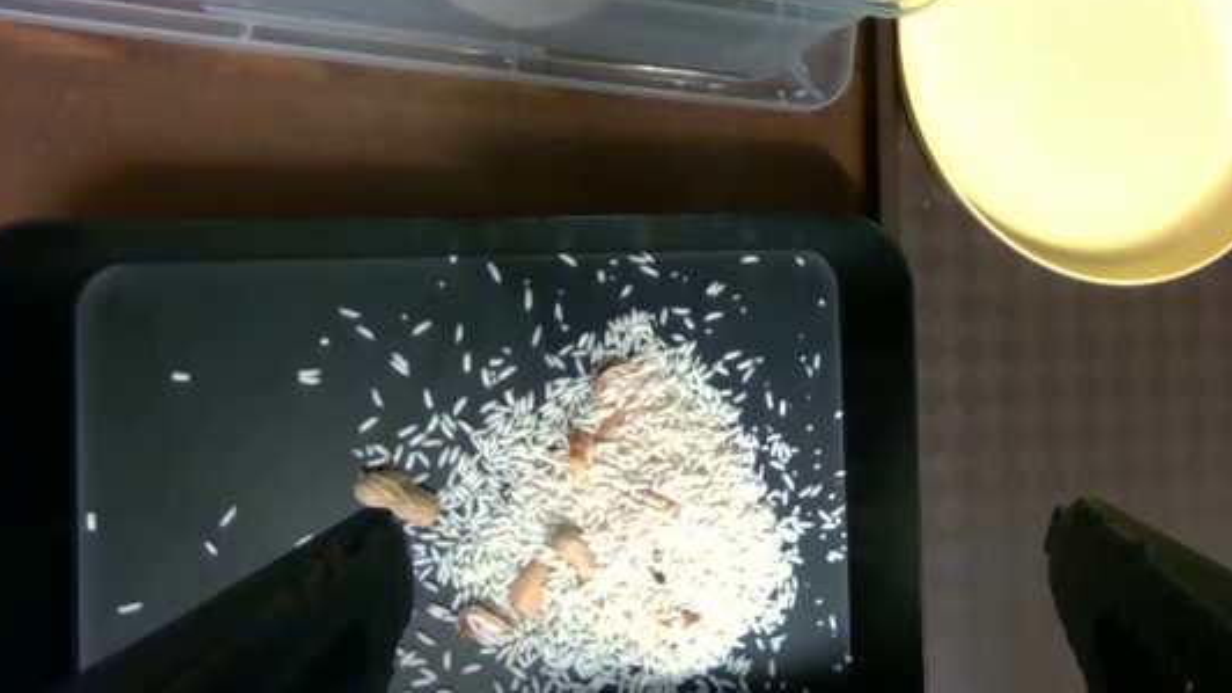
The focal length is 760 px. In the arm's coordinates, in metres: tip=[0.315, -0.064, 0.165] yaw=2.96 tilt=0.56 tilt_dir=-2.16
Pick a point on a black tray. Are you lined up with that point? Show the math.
Black tray: pixel (40, 260)
Where the gripper would land: (600, 402)
Gap right in the picture ≈ -0.157 m
Gap up in the picture ≈ 0.043 m
Picture right, in the arm's axes = (cos(yaw), sin(yaw)) = (cos(2.96), sin(2.96)) = (-0.984, 0.181)
Picture up, in the arm's axes = (-sin(yaw), cos(yaw)) = (-0.181, -0.984)
Move = gap right × picture right + gap up × picture up = -0.157 × (-0.984, 0.181) + 0.043 × (-0.181, -0.984) = (0.147, -0.071) m
Target = tip + move = (0.315, -0.064) + (0.147, -0.071) = (0.462, -0.135) m
Length of the move = √(0.147² + (-0.071)²) = 0.163 m
Lined up (within 0.02 m)? 0.163 ≥ 0.02, so no
